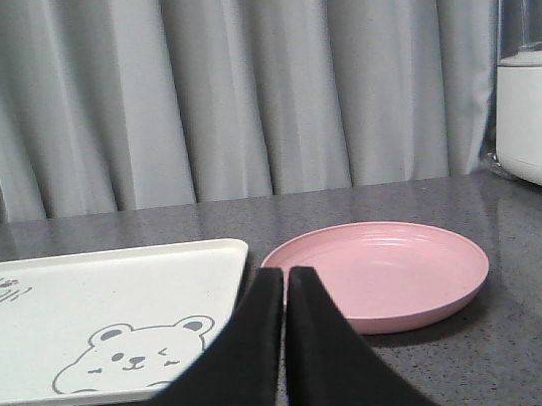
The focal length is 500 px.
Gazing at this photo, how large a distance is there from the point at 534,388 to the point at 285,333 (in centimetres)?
27.5

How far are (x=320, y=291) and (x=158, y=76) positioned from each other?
2.359ft

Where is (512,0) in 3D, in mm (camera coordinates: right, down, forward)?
(338, -284, 681)

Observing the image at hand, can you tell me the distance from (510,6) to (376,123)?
24.8cm

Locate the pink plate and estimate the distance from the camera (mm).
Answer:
[377, 273], 474 mm

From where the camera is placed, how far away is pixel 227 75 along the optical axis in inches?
30.57

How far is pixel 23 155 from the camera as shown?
82.6 centimetres

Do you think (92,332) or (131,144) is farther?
(131,144)

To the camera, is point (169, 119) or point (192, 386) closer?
point (192, 386)

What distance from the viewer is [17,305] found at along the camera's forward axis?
521 millimetres

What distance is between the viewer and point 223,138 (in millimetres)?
812

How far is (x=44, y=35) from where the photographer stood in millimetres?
766

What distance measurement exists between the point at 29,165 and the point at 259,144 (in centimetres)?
38.1

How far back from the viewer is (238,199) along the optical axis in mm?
828

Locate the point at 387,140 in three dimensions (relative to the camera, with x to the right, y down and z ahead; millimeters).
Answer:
(189, -102, 799)

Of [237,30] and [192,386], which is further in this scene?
[237,30]

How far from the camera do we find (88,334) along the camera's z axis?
0.442 meters

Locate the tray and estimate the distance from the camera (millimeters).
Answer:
[107,306], 491 millimeters

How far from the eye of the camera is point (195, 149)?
2.676 feet
